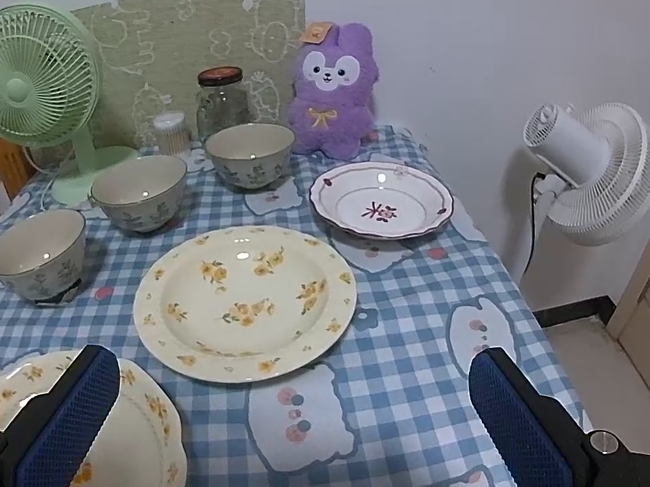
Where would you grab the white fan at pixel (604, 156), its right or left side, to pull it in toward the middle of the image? left
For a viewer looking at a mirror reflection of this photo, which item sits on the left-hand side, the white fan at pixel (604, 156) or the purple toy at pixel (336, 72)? the white fan
